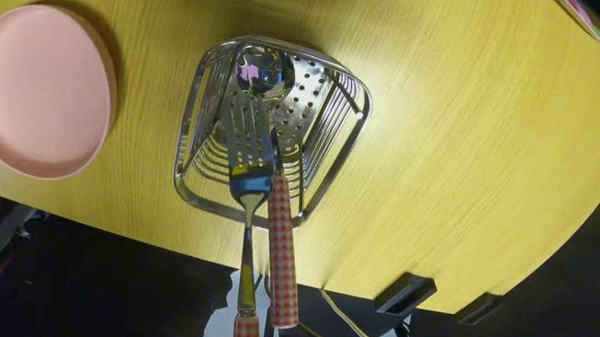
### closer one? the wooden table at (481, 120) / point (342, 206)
wooden table at (481, 120)

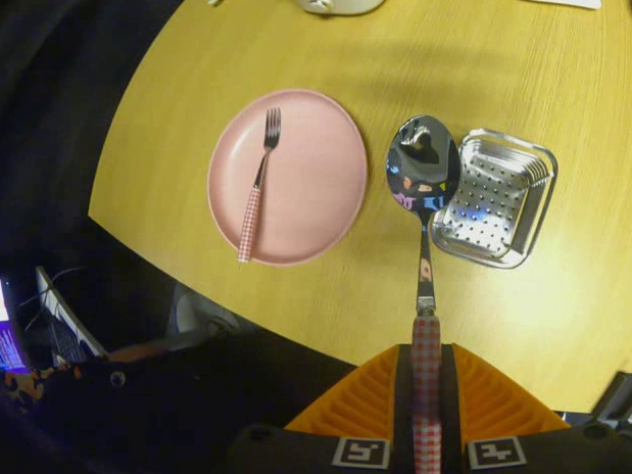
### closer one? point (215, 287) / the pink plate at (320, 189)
pink plate at (320, 189)

